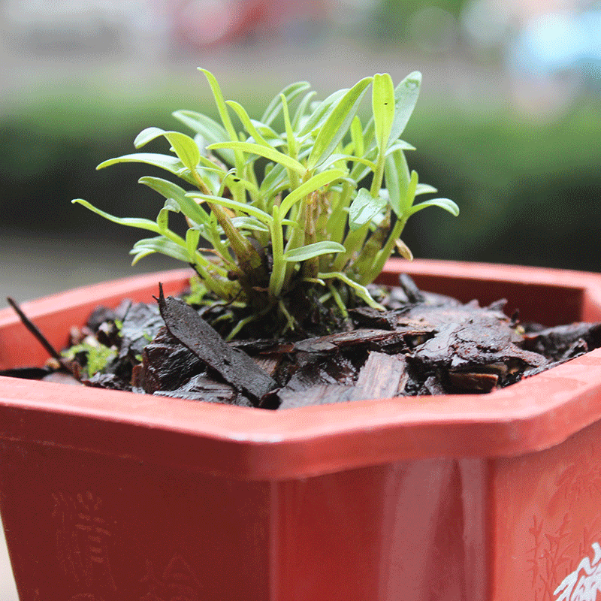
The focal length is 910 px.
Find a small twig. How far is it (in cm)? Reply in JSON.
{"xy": [34, 330], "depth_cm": 28.4}
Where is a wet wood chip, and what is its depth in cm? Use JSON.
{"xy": [214, 348], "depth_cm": 23.3}
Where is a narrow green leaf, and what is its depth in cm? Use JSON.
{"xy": [264, 153], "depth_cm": 23.0}
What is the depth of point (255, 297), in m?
0.259
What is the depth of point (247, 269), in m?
0.254
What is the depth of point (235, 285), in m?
0.266
